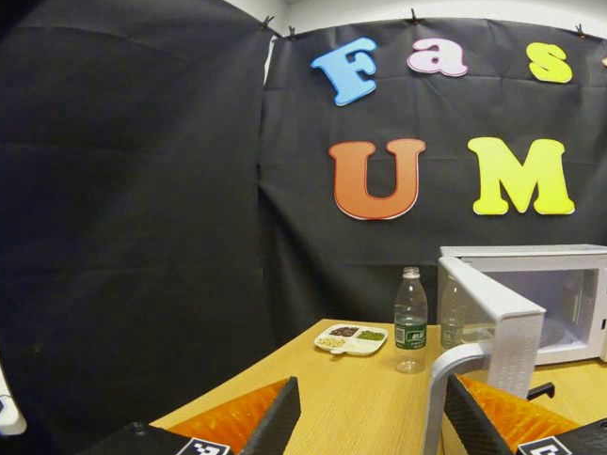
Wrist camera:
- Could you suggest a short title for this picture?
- Robot gripper facing a tabletop
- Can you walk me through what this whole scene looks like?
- A light wooden table stands in front of black curtains decorated with big colorful letters. On it are a divided white dish holding small colored pieces, a clear bottle with a green label, and a white microwave-like box with its door open. Two orange and black gripper fingers reach in from the bottom of the view.
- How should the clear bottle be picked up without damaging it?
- Grip it gently around the middle and keep it upright, since thin clear plastic can crush easily.
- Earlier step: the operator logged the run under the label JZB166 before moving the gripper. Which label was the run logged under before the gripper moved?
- The run was logged under the label JZB166.
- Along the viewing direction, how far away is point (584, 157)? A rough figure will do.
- 63 centimetres
